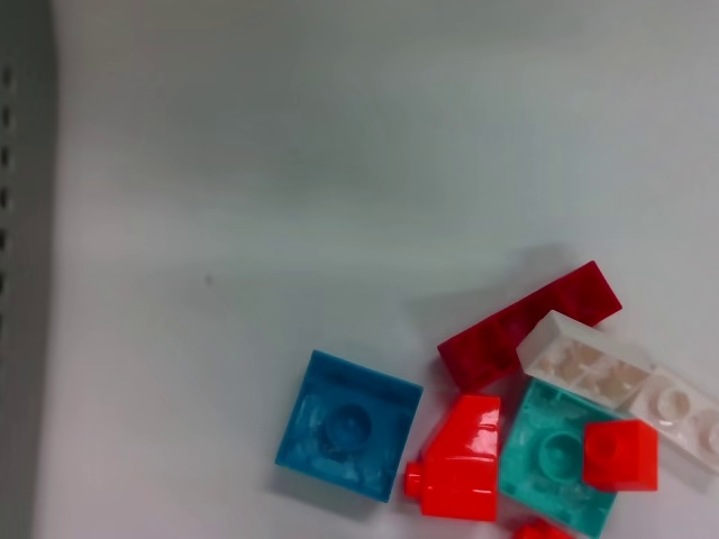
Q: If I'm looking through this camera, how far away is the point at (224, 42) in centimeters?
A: The depth is 20.7 centimetres.
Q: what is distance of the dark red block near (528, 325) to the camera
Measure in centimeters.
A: Its depth is about 18.7 centimetres.
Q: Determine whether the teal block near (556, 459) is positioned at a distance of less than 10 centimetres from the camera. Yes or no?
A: No.
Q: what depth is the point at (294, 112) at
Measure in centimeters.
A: Depth: 20.4 centimetres.
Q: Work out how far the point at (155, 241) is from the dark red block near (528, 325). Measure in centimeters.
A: Roughly 10.8 centimetres.
